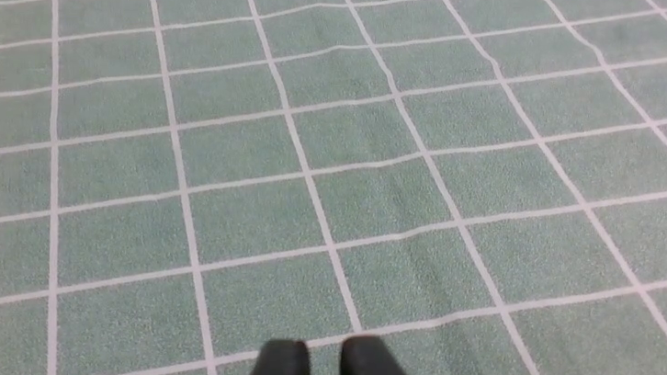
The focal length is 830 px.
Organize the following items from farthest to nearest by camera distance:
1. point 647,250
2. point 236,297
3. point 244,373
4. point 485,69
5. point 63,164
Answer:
point 485,69
point 63,164
point 647,250
point 236,297
point 244,373

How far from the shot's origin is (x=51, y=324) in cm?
26.8

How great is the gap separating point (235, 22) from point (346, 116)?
0.295 ft

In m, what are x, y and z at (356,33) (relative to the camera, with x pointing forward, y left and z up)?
(0.397, -0.011, 0.073)

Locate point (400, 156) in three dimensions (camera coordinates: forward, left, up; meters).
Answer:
(0.332, -0.026, 0.012)

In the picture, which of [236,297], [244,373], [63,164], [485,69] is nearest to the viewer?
[244,373]

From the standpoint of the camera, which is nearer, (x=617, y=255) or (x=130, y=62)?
(x=617, y=255)

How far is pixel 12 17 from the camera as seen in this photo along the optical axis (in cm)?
40.3

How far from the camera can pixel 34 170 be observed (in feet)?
1.055

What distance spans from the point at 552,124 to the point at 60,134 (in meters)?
0.203

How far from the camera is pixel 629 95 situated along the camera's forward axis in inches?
14.34

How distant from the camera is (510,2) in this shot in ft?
1.374

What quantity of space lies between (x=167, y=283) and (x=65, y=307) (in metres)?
0.034

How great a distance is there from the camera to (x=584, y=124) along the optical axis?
1.147 ft

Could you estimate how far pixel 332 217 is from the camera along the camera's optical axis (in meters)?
0.307

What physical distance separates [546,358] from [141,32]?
242 mm

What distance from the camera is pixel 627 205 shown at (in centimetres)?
31.4

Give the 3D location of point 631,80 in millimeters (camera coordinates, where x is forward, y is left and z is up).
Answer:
(372, -130, 47)

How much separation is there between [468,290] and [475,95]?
4.34 inches

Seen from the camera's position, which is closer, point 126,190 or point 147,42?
point 126,190

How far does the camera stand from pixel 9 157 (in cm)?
32.7

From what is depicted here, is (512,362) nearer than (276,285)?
Yes
